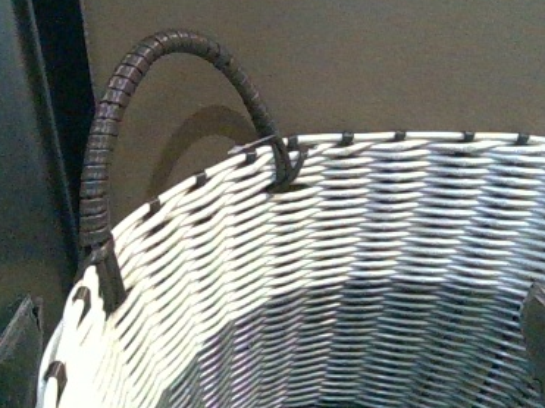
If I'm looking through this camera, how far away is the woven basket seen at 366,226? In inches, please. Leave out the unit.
15.6
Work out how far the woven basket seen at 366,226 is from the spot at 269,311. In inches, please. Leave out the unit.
3.4
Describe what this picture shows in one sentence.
A pale woven basket with a dark wrapped handle stands against a plain brownish surface, with dark gripper parts visible at the lower left and right edges.
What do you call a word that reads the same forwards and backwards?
A palindrome
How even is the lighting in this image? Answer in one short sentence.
The lighting is uneven, with bright areas on the left and darker shadow lower down.
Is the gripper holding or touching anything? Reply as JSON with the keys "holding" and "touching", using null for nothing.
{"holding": null, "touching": null}
